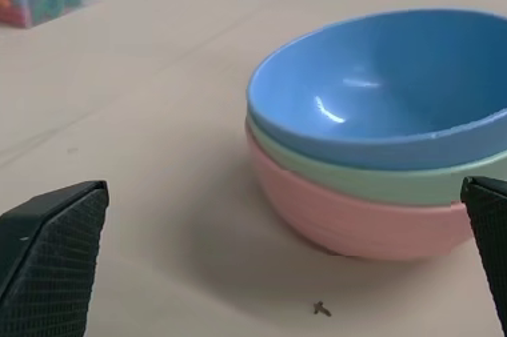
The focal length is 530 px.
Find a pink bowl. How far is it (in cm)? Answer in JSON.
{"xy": [348, 225], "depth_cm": 22.3}
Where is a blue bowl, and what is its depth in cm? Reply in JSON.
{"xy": [419, 88], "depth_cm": 29.7}
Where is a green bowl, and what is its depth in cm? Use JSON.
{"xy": [428, 188], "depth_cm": 20.1}
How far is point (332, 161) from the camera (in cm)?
20.7
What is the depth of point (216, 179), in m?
0.32
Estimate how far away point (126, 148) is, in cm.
35.4
